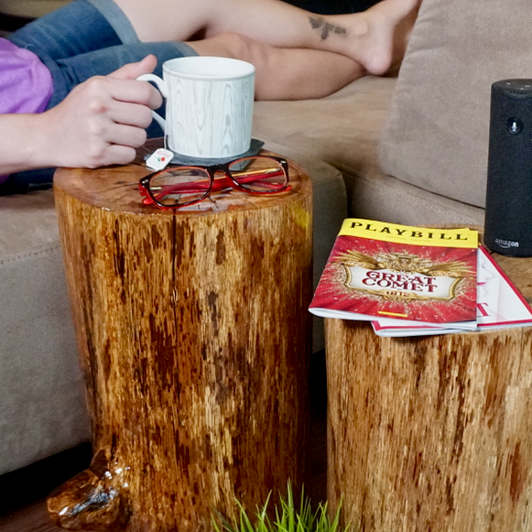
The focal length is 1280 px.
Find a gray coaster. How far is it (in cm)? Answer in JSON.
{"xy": [222, 161], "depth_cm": 123.8}
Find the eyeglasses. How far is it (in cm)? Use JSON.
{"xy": [204, 179], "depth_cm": 121.7}
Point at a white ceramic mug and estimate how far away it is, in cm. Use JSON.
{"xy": [207, 105], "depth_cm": 119.5}
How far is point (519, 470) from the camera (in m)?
1.13
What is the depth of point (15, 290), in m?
1.33
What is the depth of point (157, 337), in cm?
119.1
